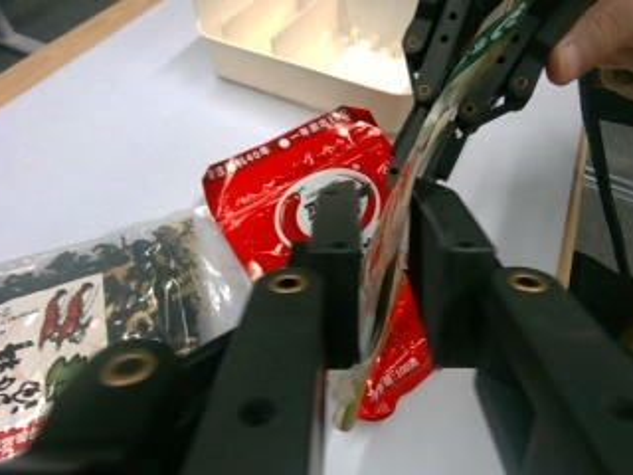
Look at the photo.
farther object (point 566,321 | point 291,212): point 291,212
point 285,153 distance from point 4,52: 1801 mm
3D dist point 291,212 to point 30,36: 1864 mm
